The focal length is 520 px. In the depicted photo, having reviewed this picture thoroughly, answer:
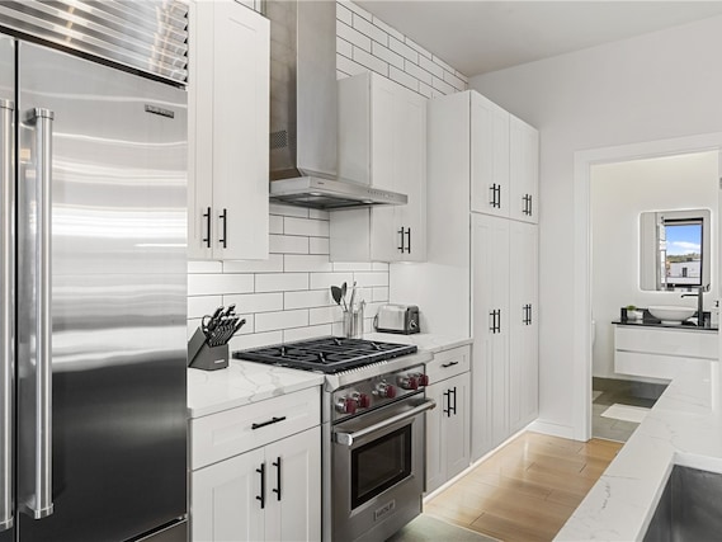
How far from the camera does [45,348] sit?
4.17 ft

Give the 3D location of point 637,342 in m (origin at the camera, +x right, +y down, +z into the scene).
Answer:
(2.95, 0.76, 5.56)

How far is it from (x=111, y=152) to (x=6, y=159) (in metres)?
0.28

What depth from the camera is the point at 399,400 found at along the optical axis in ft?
8.31

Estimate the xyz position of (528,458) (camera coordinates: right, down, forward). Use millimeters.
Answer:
(1209, 1356, 3759)

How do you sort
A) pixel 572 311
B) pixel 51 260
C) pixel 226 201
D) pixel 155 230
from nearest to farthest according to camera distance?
pixel 51 260, pixel 155 230, pixel 226 201, pixel 572 311

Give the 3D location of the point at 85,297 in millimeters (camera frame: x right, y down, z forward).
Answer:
(-737, 71, 1383)

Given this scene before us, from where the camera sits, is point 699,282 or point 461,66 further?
point 699,282

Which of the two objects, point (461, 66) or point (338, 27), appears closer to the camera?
point (338, 27)

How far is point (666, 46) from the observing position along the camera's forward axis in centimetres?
375

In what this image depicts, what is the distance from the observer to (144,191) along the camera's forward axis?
1522 millimetres

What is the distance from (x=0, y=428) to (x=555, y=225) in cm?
397

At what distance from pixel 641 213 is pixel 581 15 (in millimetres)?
3098

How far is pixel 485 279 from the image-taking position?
3.50 metres

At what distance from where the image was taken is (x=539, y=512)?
2941mm

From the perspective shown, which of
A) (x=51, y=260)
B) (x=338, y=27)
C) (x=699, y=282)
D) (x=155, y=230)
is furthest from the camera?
(x=699, y=282)

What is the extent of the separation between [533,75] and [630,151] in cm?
103

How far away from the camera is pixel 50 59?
133 centimetres

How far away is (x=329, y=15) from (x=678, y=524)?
8.84 feet

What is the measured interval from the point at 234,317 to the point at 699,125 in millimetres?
3406

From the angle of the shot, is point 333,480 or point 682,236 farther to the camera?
point 682,236

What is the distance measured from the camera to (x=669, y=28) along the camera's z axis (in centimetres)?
373

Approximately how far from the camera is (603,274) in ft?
20.0
